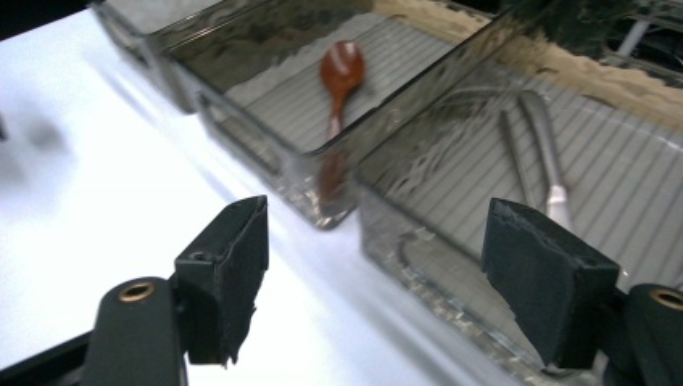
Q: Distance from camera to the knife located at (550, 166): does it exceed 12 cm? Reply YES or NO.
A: YES
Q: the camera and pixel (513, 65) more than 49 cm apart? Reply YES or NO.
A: NO
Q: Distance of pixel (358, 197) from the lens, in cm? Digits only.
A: 16.9
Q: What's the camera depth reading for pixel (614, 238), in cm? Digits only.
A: 21.6
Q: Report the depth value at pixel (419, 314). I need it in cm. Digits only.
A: 19.4
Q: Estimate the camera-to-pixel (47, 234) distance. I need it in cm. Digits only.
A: 24.9
